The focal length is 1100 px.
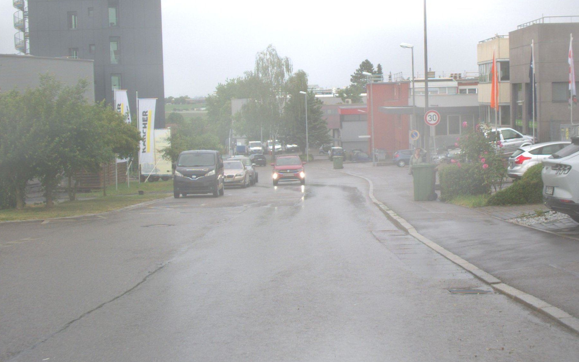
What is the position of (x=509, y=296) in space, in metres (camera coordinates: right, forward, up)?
(2.34, 11.66, -1.22)

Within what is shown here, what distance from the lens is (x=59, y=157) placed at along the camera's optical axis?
100 feet

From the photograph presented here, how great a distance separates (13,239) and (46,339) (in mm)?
11871

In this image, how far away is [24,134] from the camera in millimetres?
30364

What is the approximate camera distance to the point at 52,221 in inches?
1028

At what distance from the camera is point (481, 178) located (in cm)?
3020

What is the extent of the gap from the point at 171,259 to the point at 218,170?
2548 centimetres

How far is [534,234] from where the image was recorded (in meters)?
17.5

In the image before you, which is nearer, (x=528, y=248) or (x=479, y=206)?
(x=528, y=248)

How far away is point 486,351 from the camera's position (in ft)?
27.5

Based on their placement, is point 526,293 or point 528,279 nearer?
point 526,293

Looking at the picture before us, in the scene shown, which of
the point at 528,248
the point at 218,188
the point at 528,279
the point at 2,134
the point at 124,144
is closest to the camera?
the point at 528,279

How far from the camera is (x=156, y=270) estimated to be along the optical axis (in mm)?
14707

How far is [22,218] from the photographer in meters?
27.7

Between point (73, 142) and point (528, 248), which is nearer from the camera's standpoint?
point (528, 248)

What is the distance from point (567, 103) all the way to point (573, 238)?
5197 centimetres

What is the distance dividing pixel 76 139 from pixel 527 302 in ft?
70.7

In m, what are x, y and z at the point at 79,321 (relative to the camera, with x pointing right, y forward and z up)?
(-1.96, 10.27, -1.31)

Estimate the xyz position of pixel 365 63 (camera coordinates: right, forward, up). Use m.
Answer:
(2.90, 41.66, 4.44)

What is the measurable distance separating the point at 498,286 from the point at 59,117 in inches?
821

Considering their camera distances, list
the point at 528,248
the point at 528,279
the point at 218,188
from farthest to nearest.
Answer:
1. the point at 218,188
2. the point at 528,248
3. the point at 528,279

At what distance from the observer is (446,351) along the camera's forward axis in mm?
8399

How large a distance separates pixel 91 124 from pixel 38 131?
1.44 m
